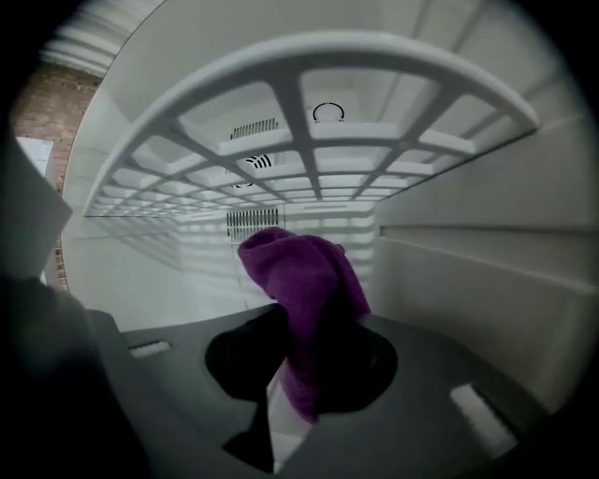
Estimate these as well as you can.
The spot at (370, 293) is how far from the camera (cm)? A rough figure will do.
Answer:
17 cm
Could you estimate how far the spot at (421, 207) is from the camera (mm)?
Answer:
75 mm
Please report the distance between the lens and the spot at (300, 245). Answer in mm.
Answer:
93 mm
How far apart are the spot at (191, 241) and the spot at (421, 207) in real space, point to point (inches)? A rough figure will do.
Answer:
13 in
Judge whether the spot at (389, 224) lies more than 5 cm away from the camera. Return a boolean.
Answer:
true
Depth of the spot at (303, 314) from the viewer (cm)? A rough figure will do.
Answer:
8 cm
